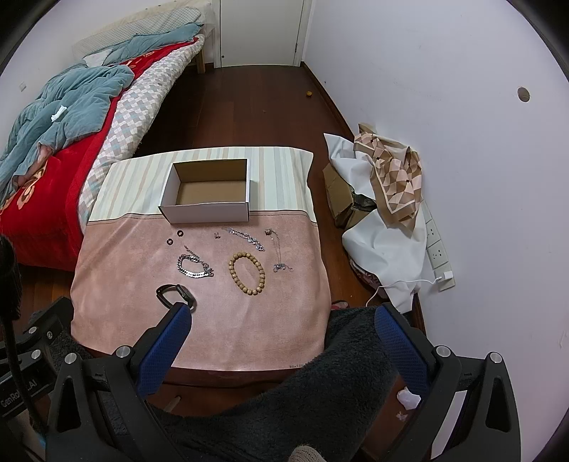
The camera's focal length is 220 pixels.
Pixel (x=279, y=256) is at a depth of 0.439 m.
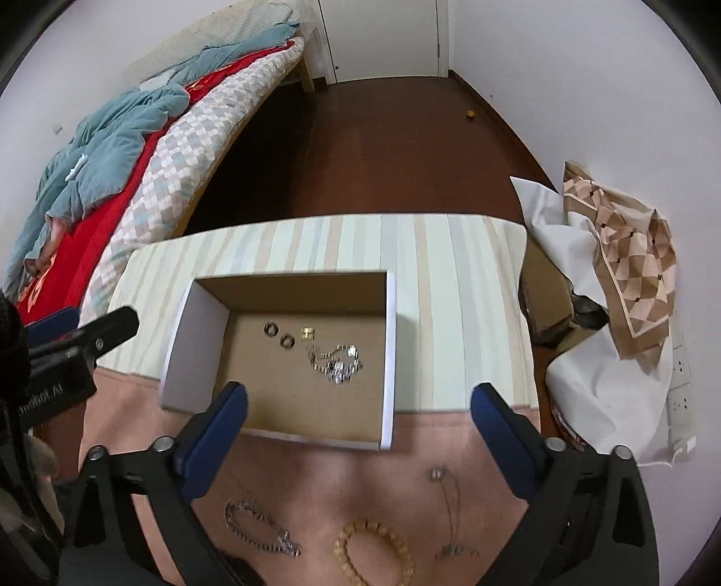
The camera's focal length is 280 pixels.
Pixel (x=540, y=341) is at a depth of 0.611 m.
